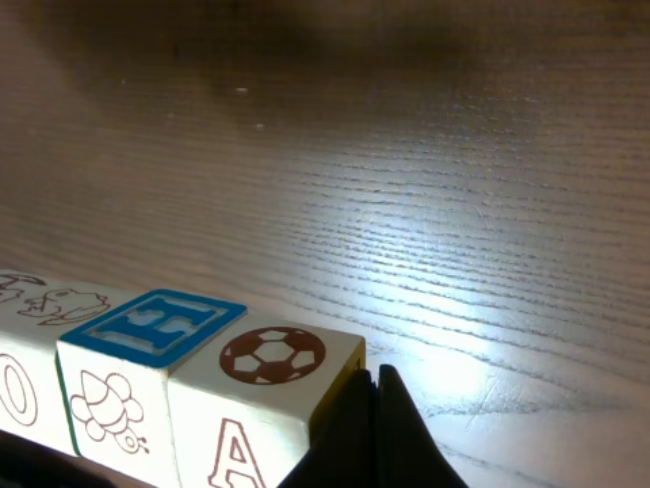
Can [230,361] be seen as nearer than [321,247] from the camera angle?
Yes

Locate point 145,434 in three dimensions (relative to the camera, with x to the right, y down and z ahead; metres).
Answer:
(-0.039, 0.041, 0.098)

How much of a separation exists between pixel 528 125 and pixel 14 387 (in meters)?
0.182

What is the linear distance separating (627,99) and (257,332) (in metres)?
0.151

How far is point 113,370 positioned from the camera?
9.8cm

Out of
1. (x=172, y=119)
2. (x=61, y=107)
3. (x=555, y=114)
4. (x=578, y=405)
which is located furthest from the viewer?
(x=61, y=107)

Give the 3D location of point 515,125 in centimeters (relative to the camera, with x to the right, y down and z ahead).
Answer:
(7.5, -4.6, 16.6)

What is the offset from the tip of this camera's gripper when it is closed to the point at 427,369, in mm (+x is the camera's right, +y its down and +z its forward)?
(45, 30, 128)

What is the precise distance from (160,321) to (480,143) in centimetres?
13.4

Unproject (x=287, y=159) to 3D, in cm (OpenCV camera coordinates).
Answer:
(-1.7, -4.0, 20.9)

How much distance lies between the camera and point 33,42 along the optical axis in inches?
9.54

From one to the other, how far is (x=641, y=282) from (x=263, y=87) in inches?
7.16

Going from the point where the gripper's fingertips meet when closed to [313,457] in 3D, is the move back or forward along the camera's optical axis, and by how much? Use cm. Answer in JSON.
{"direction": "back", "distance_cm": 3.5}

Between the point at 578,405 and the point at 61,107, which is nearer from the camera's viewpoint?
the point at 578,405

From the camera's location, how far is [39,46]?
0.792ft

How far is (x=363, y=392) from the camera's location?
0.081 metres

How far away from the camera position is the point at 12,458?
1.408ft

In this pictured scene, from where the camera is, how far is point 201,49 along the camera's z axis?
0.676 feet

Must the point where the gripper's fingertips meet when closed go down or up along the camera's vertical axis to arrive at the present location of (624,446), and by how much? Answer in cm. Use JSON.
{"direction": "down", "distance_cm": 6.2}

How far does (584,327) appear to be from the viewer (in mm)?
184

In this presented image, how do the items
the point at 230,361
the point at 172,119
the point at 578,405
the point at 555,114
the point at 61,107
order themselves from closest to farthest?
the point at 230,361 → the point at 555,114 → the point at 578,405 → the point at 172,119 → the point at 61,107

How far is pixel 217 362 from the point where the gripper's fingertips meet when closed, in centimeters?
3.2

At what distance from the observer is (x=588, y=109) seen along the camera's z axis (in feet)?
0.506

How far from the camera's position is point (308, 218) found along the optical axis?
0.217 metres

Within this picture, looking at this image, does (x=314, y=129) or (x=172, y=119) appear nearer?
(x=314, y=129)

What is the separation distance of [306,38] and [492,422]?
20.4 cm

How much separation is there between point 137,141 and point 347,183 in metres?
0.118
